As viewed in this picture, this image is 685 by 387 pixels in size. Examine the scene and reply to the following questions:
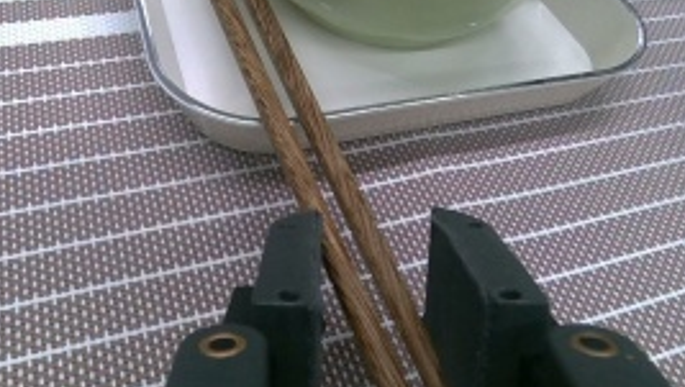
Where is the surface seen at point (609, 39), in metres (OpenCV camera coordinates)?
(0.087, -0.050, 0.189)

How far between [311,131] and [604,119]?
0.354 ft

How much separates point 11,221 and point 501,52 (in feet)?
0.505

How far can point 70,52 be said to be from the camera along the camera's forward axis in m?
0.165

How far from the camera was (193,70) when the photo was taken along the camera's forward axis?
0.537 feet

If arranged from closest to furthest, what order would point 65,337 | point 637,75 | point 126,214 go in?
1. point 65,337
2. point 126,214
3. point 637,75

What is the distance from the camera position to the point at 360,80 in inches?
6.73

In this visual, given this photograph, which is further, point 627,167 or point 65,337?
point 627,167

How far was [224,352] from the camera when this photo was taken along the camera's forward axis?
0.069 m

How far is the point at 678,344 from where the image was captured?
0.437 ft

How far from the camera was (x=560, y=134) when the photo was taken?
0.570ft

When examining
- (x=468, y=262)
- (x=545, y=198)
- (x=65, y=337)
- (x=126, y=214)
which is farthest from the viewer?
(x=545, y=198)

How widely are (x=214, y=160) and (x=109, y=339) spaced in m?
0.054

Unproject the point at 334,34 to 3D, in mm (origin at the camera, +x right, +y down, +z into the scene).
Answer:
(-3, -50, 180)

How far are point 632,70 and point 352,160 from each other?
11.2 cm

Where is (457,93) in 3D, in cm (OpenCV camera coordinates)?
(3.0, -2.6, 15.1)

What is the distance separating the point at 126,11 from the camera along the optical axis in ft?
0.593

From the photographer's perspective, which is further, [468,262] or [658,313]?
[658,313]

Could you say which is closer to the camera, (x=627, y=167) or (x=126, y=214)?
(x=126, y=214)

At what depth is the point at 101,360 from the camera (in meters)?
0.111

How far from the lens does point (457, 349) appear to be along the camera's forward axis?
8.3cm

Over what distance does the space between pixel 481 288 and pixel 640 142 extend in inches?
5.00

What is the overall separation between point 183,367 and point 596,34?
0.181 m
